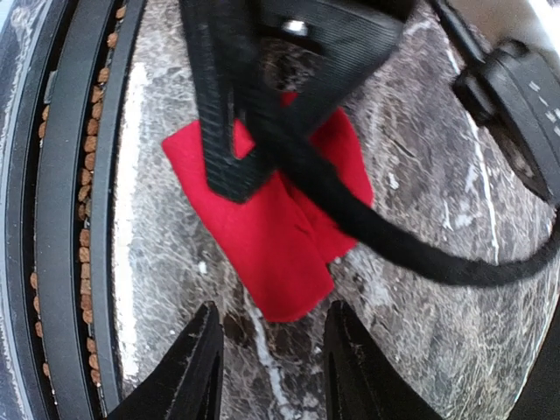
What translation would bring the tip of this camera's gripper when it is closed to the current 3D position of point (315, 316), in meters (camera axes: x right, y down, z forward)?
(0.020, 0.021, 0.058)

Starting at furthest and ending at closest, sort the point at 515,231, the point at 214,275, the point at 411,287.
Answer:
the point at 515,231 > the point at 411,287 > the point at 214,275

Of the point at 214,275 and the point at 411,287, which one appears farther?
the point at 411,287

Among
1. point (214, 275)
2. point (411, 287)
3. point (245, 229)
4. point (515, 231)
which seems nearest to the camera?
point (245, 229)

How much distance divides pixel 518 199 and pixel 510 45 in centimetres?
17.1

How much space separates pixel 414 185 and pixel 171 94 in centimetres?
13.4

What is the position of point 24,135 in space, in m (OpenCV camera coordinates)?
(-0.119, -0.037, 0.108)

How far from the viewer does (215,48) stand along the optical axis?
0.077 metres

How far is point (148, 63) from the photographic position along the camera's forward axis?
4.85 inches

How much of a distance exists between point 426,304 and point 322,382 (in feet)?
0.245

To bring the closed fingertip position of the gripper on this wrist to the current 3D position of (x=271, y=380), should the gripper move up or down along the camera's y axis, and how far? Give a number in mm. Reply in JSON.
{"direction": "down", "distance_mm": 55}

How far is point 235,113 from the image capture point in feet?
0.311

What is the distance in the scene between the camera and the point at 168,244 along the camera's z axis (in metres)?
0.125

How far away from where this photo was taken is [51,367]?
4.28 inches

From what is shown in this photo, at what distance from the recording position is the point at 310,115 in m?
0.080

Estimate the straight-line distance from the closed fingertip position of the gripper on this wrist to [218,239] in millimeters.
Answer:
43

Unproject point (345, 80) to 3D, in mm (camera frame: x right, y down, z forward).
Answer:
(19, -33, 69)

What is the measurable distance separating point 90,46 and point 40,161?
62 millimetres

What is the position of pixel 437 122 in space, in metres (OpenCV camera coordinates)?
(0.101, -0.054, 0.158)

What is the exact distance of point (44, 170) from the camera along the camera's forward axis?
0.365 feet

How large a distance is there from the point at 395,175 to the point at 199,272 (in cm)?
11.0

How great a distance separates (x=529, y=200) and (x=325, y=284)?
20.4 cm

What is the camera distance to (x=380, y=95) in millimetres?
149

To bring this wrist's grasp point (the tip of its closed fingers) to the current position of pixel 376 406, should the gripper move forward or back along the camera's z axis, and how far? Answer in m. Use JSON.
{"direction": "back", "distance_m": 0.040}

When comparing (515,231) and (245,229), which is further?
(515,231)

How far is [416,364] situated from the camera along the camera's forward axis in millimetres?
153

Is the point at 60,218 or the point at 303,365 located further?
the point at 303,365
